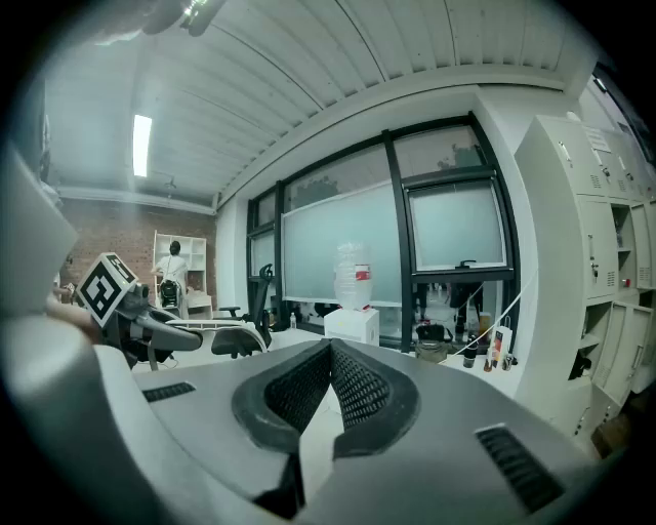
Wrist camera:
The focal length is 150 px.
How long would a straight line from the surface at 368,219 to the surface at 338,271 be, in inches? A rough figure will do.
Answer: Around 31 inches.
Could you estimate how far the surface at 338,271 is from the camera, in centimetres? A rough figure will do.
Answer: It's 100 centimetres away.
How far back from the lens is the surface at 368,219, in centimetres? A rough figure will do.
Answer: It's 151 centimetres away.
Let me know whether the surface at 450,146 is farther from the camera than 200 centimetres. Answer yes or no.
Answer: No
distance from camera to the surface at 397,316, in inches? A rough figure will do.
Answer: 56 inches, roughly.
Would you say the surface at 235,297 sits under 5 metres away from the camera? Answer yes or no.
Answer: Yes
